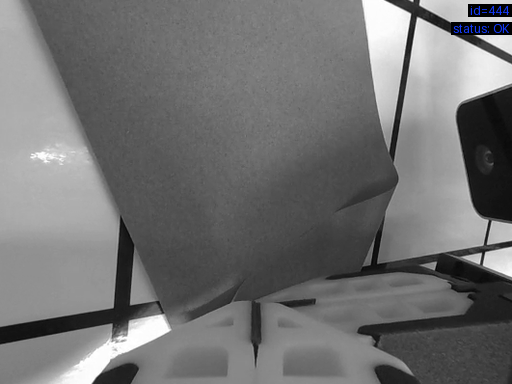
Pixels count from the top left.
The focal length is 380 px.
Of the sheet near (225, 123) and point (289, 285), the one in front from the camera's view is the sheet near (225, 123).
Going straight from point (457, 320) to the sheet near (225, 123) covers 7.4 cm.
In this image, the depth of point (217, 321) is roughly 8.1 cm.
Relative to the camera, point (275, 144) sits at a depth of 11.2 cm.
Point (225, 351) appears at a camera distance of 7.2 cm.
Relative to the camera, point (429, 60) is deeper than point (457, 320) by 6.0 cm.
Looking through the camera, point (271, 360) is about 6.7 cm away.
